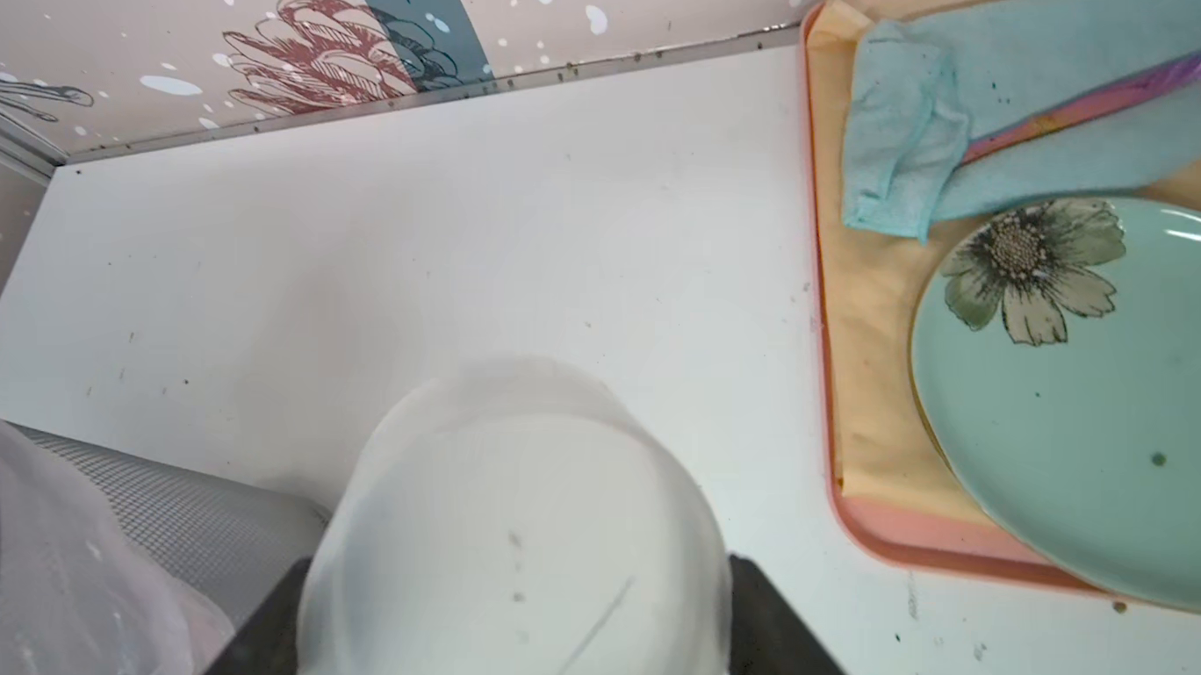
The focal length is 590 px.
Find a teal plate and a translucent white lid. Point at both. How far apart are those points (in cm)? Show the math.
Teal plate: pixel (1148, 427), depth ≈ 30.2 cm
Translucent white lid: pixel (516, 554), depth ≈ 8.2 cm
Difference in the image plane ≈ 32.7 cm
Depth difference = 30.2 - 8.2 = 22.0 cm
Total distance = sqrt(difference in the image plane^2 + depth difference^2) = sqrt(32.7^2 + 22.0^2) = 39.4 cm
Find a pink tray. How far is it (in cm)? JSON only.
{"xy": [823, 317], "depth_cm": 37.5}
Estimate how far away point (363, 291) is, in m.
0.52
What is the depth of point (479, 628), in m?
0.08
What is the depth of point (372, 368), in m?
0.48
